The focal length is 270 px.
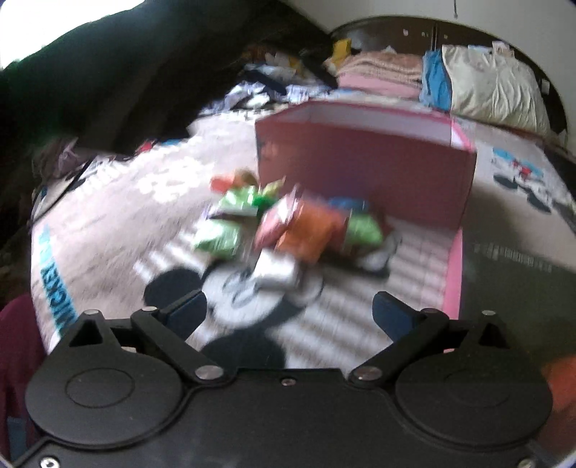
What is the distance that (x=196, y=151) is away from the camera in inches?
21.56

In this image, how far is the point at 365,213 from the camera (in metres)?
0.298

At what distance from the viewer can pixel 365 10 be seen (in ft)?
4.539

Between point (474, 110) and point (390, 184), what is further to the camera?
point (474, 110)

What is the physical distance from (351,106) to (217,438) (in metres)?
0.501

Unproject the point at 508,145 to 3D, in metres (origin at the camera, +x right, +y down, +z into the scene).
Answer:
(0.746, -0.294, 0.648)

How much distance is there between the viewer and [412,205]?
29.9 centimetres

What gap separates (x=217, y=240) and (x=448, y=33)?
1.877m

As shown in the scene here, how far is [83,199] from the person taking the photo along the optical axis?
0.414m

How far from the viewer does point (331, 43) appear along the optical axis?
161 millimetres

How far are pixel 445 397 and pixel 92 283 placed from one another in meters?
0.333

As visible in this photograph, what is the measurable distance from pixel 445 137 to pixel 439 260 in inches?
10.56

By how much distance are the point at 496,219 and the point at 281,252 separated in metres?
0.325

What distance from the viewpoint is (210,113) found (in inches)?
33.62

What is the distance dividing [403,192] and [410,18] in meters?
1.797

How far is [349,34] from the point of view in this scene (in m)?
1.511

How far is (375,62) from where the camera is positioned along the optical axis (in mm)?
1223

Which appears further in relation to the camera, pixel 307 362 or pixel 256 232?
pixel 256 232

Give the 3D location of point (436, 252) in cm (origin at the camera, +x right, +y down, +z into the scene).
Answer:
(16.2, 2.3, 26.3)

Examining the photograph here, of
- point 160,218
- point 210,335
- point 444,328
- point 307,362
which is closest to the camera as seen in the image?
point 444,328

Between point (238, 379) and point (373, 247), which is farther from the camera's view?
point (373, 247)

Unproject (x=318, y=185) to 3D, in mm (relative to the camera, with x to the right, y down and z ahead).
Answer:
(37, -60, 339)

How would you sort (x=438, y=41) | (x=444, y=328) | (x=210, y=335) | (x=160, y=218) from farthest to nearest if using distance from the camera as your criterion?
(x=438, y=41) > (x=160, y=218) > (x=210, y=335) > (x=444, y=328)
